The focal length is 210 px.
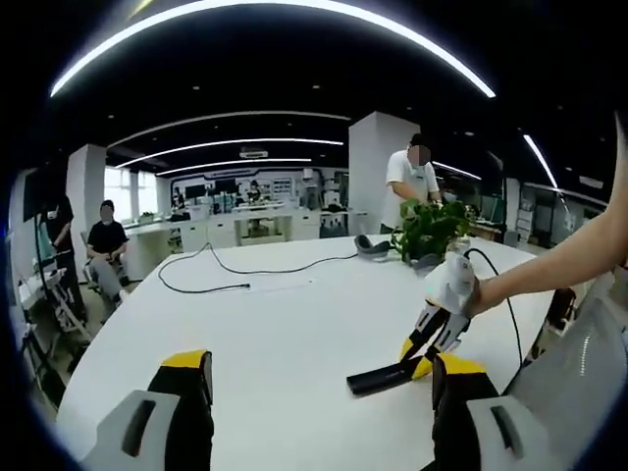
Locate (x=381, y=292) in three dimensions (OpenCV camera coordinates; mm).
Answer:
(169, 118, 592)

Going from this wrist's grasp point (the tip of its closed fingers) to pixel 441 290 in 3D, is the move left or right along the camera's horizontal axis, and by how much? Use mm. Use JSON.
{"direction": "right", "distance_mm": 151}

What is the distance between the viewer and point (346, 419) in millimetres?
218

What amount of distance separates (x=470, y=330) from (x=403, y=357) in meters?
0.215

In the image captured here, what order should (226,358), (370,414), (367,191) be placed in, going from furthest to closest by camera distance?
(367,191) → (226,358) → (370,414)

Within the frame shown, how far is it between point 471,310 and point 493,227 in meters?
1.883

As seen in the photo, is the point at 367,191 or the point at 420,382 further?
the point at 367,191

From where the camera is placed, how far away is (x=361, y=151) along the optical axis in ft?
11.207

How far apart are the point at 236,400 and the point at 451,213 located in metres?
0.897

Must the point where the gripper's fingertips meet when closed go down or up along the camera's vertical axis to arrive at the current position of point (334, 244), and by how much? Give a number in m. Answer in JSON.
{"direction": "up", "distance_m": 0.095}

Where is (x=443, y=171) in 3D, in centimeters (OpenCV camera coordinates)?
(307.8, -212.2, 443.5)

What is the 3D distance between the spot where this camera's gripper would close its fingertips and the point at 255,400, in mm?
232

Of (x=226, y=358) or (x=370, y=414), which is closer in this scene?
(x=370, y=414)

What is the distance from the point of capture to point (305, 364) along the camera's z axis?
329 mm

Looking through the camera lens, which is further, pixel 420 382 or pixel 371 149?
pixel 371 149

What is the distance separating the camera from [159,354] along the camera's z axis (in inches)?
11.32

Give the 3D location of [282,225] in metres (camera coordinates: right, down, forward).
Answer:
(-0.659, -0.436, 3.183)

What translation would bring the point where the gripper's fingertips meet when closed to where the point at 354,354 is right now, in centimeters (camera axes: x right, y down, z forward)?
(5.9, 13.9, 22.8)

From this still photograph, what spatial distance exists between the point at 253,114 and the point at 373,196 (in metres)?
2.623

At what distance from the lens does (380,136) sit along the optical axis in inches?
114.98

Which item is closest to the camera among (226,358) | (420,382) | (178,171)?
(420,382)

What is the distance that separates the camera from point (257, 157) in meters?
4.510

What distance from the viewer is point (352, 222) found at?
11.823 feet

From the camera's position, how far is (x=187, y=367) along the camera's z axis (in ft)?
0.232

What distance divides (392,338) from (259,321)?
11.87 inches

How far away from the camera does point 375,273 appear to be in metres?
0.736

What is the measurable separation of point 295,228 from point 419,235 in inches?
92.01
